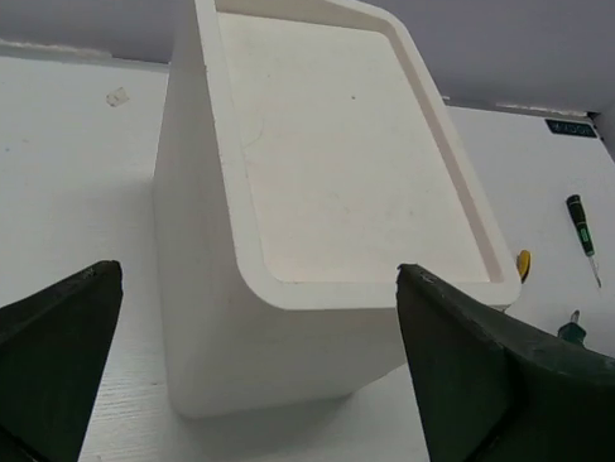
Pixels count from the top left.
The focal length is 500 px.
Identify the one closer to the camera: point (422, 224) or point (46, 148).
point (422, 224)
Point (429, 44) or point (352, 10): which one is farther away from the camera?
point (429, 44)
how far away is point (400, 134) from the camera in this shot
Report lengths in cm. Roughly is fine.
37
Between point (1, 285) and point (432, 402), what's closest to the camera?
point (432, 402)
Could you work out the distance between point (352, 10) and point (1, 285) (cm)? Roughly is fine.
40
